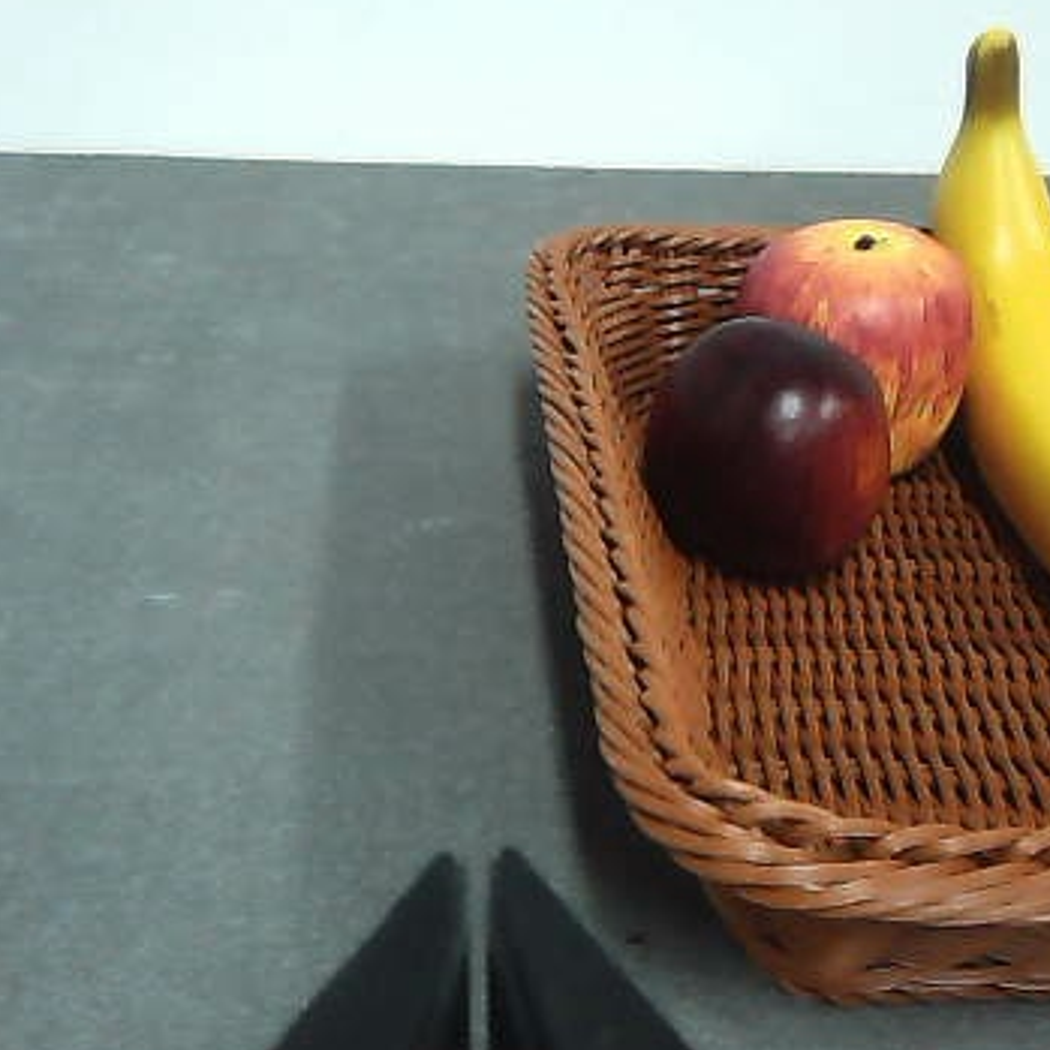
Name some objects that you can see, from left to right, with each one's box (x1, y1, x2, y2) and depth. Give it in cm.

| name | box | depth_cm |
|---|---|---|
| red apple | [644, 316, 891, 581] | 33.2 |
| red apple | [740, 220, 972, 475] | 37.1 |

